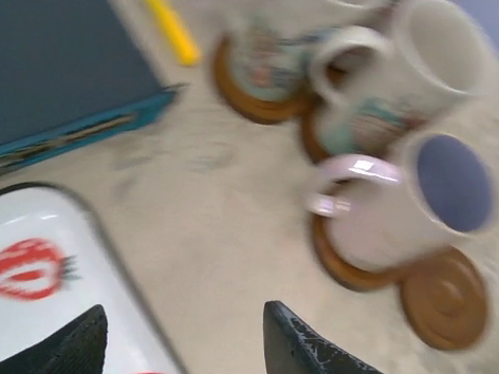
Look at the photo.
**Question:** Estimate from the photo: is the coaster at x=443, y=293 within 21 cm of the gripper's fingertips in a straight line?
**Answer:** Nope.

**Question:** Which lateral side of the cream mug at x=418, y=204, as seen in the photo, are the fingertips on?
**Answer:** left

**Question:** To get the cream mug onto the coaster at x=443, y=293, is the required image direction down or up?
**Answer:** down

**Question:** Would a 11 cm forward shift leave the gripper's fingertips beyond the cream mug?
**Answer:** Nope.

